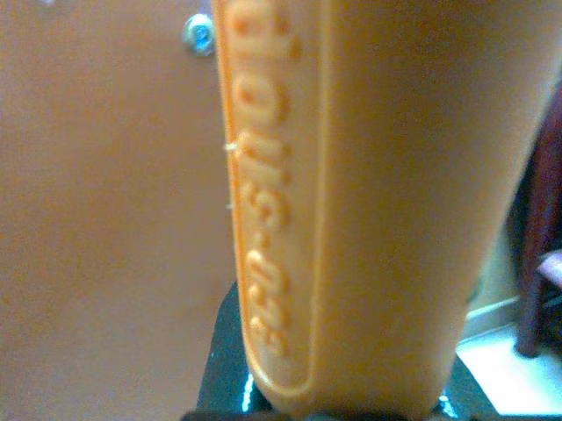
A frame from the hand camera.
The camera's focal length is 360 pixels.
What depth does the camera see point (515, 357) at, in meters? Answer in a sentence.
From the viewpoint of this photo, point (515, 357) is 0.870 meters away.
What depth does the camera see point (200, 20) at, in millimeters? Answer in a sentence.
In camera coordinates, point (200, 20) has a depth of 512 millimeters.
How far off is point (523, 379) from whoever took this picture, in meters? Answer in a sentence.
The camera sees point (523, 379) at a depth of 0.829 meters.
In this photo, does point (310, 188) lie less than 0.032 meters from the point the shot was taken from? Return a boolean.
false
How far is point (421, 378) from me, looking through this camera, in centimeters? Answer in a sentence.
Point (421, 378) has a depth from the camera of 6.2 centimeters.
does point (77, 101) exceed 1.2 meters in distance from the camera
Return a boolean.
false
